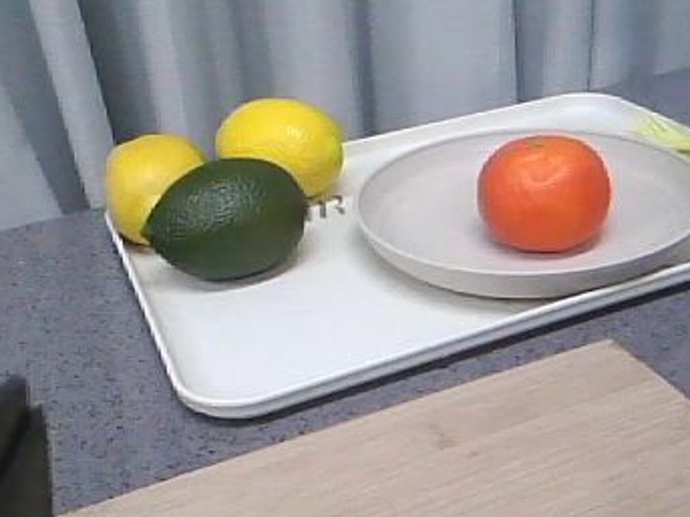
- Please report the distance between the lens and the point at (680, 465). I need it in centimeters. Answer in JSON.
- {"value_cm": 36.1}
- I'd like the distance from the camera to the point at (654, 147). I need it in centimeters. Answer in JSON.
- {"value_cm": 59.8}
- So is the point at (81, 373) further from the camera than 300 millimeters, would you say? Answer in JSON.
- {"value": true}
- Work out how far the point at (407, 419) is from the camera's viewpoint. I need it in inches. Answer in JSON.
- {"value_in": 15.8}
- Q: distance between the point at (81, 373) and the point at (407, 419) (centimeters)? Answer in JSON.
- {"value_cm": 17.0}
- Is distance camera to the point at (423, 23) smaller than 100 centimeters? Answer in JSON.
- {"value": true}
